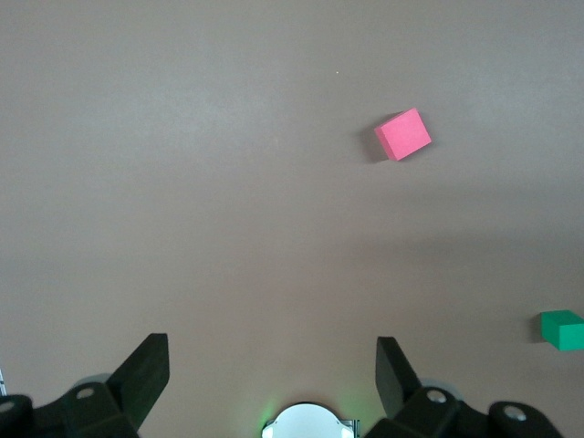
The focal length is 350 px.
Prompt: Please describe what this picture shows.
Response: The picture shows a pink cube and a green cube resting on a plain greyish surface, with two black gripper fingers and a white rounded object at the bottom edge.

Prompt: Determine the distance from the pink cube at pixel (402, 134) to point (417, 306). Give it in cm. Answer in JSON.
Response: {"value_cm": 32.3}

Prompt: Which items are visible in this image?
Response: Pink cube, green cube, black gripper fingers, white domed object

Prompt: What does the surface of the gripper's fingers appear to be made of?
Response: Black plastic or coated metal

Prompt: I need to know if the pink cube at pixel (402, 134) is closer than 40cm to the camera. Answer in JSON.
Response: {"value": false}

Prompt: Report the depth value at point (110, 189). Give it in cm. Answer in JSON.
Response: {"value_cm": 64.7}

